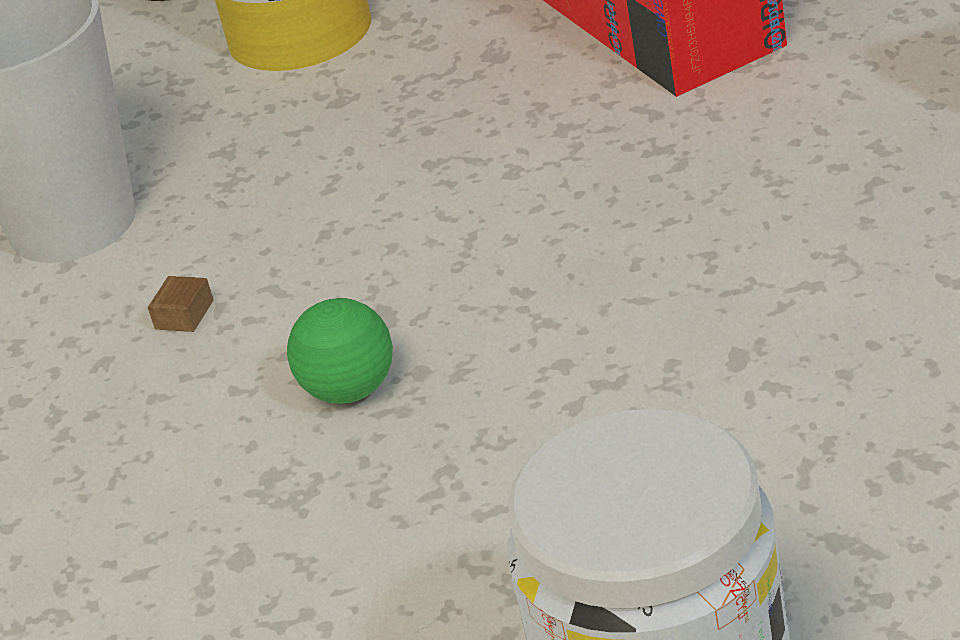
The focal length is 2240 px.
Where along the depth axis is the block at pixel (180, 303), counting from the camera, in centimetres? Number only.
96.7
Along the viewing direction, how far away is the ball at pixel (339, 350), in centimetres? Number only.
88.8
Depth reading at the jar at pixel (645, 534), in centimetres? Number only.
66.6
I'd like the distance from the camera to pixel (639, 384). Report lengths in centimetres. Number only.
89.3
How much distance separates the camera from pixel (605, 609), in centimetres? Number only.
66.6
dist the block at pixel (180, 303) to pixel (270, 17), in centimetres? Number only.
21.1
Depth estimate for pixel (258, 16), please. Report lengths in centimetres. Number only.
112.0
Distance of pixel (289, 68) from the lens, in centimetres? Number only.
113.6
